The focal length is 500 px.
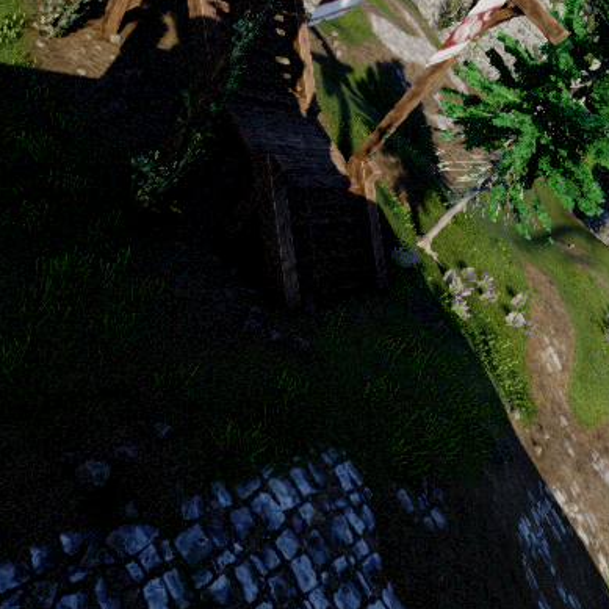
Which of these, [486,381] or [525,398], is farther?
[525,398]

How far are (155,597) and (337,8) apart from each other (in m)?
8.28

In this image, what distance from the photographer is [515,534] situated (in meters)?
9.66

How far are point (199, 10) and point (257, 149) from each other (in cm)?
347

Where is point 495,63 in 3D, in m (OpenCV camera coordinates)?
(5.43, -6.84, 13.04)

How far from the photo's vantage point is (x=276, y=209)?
9926mm

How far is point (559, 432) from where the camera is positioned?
15195mm

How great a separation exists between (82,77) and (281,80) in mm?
5029

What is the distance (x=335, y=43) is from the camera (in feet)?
68.3

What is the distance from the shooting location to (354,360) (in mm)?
9191

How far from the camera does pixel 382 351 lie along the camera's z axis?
9.82 m

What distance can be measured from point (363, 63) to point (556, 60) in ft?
43.6

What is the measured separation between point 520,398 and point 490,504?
6312 millimetres

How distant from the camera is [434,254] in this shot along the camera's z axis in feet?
50.3

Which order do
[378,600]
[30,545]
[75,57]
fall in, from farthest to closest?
[75,57] > [378,600] > [30,545]

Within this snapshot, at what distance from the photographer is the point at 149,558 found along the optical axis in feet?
17.2

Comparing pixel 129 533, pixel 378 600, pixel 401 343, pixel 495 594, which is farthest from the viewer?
pixel 401 343

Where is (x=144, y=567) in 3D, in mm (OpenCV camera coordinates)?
(-1456, 2394, 5170)

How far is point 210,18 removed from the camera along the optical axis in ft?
35.0

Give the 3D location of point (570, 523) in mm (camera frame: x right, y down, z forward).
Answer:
(6635, 5314, 12793)

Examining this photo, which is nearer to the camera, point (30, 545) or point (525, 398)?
point (30, 545)

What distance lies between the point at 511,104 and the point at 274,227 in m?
7.47

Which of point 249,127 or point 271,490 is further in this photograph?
point 249,127
